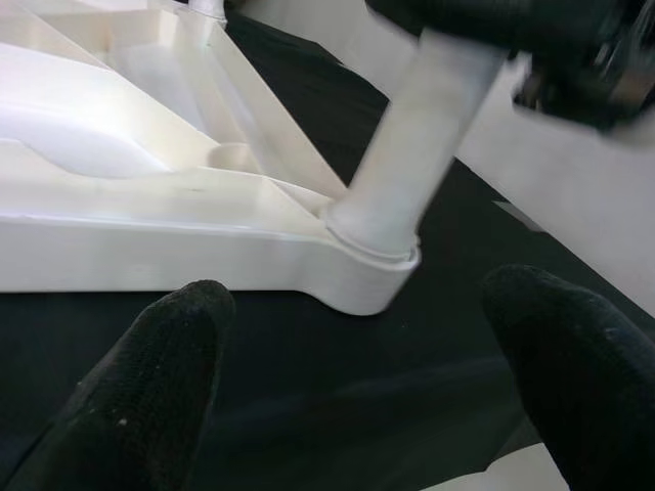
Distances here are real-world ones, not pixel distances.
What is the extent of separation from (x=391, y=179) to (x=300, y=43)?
685mm

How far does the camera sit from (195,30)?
0.481 meters

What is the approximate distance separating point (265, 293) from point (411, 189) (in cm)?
9.4

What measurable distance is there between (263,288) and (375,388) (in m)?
0.077

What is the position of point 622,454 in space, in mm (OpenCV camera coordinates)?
(42, 30, 59)

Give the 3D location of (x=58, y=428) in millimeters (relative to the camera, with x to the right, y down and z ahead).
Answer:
(-36, 24, 55)

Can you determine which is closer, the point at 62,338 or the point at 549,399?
the point at 549,399

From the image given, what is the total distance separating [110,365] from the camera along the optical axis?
0.211ft

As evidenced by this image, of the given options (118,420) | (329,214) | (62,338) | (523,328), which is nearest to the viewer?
(118,420)

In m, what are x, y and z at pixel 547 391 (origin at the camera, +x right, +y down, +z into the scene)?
(0.040, 0.027, 0.076)

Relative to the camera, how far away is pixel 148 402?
6.2 centimetres

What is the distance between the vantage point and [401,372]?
0.225 metres

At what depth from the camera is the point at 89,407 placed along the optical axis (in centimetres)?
5.8

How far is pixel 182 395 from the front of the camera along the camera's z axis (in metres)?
0.069

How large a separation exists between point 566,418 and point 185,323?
6.9cm

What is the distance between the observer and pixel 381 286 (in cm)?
23.3

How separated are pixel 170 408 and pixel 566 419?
0.066 metres

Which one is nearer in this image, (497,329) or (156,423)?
(156,423)

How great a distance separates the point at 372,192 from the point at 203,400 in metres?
0.159

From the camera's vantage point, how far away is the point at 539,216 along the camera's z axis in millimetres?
583

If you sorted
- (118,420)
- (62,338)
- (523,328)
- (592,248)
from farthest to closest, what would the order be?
1. (592,248)
2. (62,338)
3. (523,328)
4. (118,420)

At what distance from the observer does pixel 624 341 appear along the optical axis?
0.066 m
